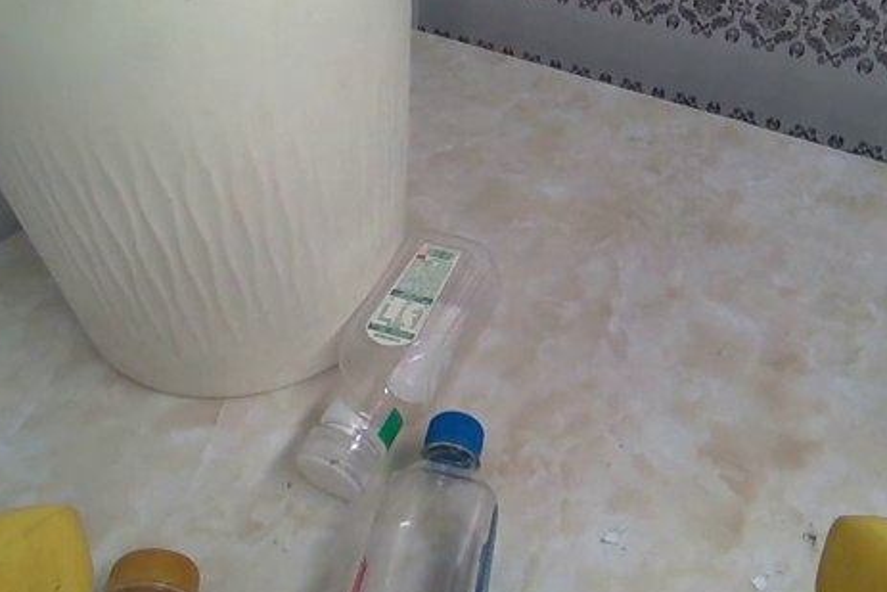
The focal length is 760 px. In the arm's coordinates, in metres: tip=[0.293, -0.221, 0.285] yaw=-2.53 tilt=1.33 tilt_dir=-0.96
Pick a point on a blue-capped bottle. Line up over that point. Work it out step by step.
Blue-capped bottle: at (422, 573)
Spot straight below the gripper: below the picture
Offset right in the picture: about -0.016 m
Offset up in the picture: about 0.138 m
Picture right, in the arm's axes = (cos(yaw), sin(yaw)) = (cos(-2.53), sin(-2.53)) = (-0.819, -0.574)
Picture up, in the arm's axes = (-sin(yaw), cos(yaw)) = (0.574, -0.819)
Move = offset right * picture right + offset up * picture up = -0.016 * (-0.819, -0.574) + 0.138 * (0.574, -0.819) = (0.092, -0.104) m
Goal = tip + move = (0.293, -0.221) + (0.092, -0.104) = (0.385, -0.325) m
Length of the move = sqrt(0.092^2 + (-0.104)^2) = 0.139 m
Already lined up (within 0.02 m)? 0.139 >= 0.02, so no
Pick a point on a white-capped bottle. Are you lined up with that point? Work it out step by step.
White-capped bottle: at (403, 345)
Spot straight below the gripper: below the picture
Offset right in the picture: about -0.027 m
Offset up in the picture: about 0.240 m
Picture right, in the arm's axes = (cos(yaw), sin(yaw)) = (cos(-2.53), sin(-2.53)) = (-0.819, -0.574)
Picture up, in the arm's axes = (-sin(yaw), cos(yaw)) = (0.574, -0.819)
Move = offset right * picture right + offset up * picture up = -0.027 * (-0.819, -0.574) + 0.240 * (0.574, -0.819) = (0.160, -0.181) m
Goal = tip + move = (0.293, -0.221) + (0.160, -0.181) = (0.453, -0.402) m
Length of the move = sqrt(0.160^2 + (-0.181)^2) = 0.242 m
Lined up (within 0.02 m)? 0.242 >= 0.02, so no
